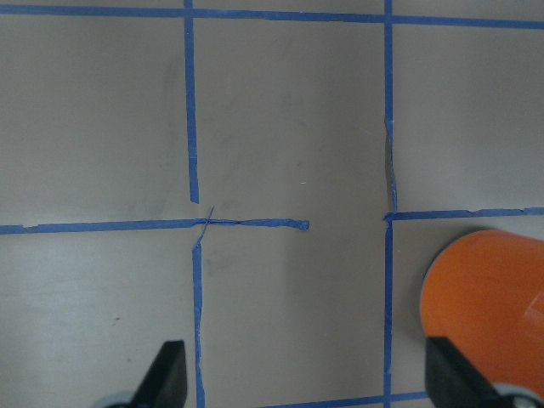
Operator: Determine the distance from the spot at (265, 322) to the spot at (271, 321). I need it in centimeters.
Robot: ~0.7cm
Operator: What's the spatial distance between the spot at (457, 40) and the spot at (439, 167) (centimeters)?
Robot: roughly 15.8cm
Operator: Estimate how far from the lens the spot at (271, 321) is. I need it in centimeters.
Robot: 47.8cm or so.
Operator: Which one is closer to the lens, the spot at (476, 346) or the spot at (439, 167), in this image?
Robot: The spot at (476, 346) is in front.
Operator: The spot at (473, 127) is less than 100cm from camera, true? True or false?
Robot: True
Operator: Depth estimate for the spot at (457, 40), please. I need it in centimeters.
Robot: Looks like 48.5cm.
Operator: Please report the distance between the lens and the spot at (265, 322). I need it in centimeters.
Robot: Maybe 47.7cm.
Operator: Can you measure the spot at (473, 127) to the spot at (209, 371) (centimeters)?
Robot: Somewhere around 44.3cm.
